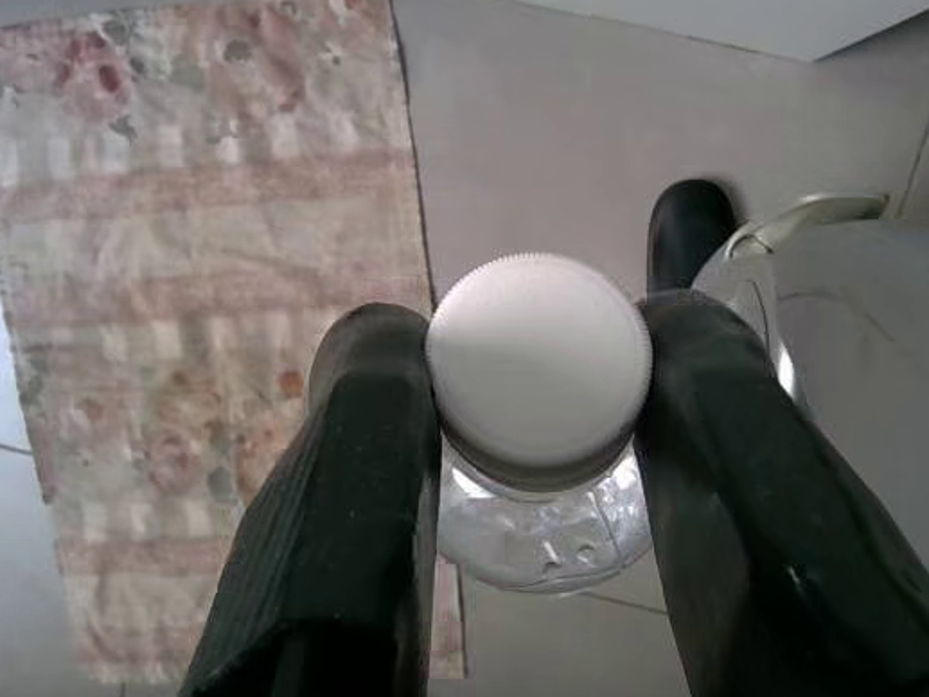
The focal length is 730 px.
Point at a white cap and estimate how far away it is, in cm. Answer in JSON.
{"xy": [538, 342], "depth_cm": 8.4}
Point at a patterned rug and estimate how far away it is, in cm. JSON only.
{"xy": [198, 169], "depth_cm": 66.0}
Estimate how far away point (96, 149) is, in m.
0.668
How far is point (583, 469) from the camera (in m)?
0.084
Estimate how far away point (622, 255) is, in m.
0.629
